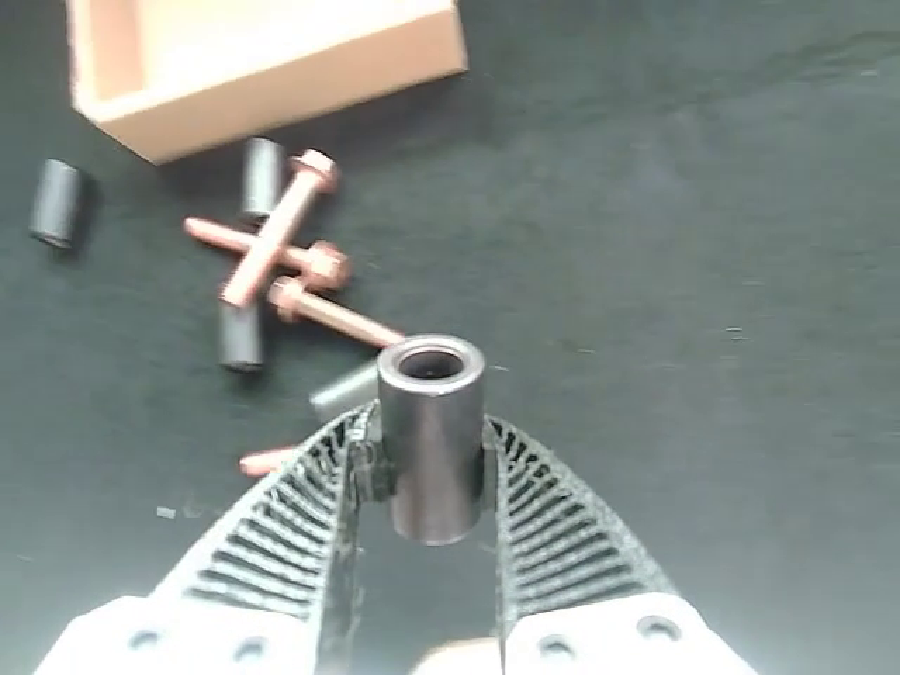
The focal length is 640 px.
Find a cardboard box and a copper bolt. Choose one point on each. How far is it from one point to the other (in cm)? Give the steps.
Cardboard box: pixel (222, 85), depth ≈ 27.1 cm
Copper bolt: pixel (317, 172), depth ≈ 28.6 cm
Difference in the image plane ≈ 4.9 cm
Depth difference = 28.6 − 27.1 = 1.5 cm
Distance = √(difference in the image plane² + depth difference²) = √(4.9² + 1.5²) = 5.1 cm
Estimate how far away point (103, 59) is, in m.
0.285
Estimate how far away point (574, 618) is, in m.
0.078
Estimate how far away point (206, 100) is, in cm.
27.8
